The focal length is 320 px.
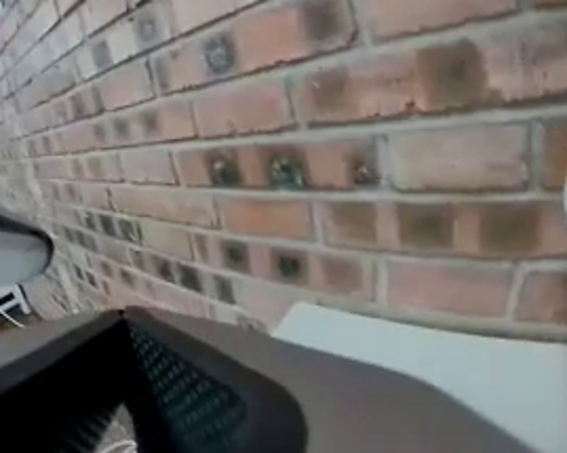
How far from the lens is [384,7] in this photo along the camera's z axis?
0.217 m

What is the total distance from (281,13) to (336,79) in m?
0.073

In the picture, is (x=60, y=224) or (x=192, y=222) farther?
(x=60, y=224)

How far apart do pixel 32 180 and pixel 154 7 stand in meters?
0.669

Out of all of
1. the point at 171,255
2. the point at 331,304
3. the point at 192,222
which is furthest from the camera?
the point at 171,255

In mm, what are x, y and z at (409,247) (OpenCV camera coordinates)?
(112, 21, 309)

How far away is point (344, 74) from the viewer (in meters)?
0.256

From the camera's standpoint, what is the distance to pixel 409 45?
22.7cm

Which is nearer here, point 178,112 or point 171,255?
point 178,112

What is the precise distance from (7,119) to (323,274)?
868 mm

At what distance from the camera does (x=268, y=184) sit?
34.1 centimetres

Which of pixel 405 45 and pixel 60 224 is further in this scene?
pixel 60 224

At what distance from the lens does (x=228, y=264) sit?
16.80 inches

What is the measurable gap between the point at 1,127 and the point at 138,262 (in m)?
0.678

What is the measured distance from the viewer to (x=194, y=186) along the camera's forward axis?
15.35 inches

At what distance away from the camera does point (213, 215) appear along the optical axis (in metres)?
0.398

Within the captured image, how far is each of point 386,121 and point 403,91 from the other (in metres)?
0.027

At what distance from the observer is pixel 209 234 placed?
16.46 inches

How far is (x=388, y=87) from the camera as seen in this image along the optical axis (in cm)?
24.8

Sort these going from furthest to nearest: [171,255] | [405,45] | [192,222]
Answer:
[171,255] > [192,222] > [405,45]

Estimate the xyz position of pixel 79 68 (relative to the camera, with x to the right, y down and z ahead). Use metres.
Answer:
(-0.304, -0.245, 0.379)

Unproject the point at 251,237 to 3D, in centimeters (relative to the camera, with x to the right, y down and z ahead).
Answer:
(-3.6, 1.3, 38.6)

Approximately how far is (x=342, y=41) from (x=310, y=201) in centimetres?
15.0
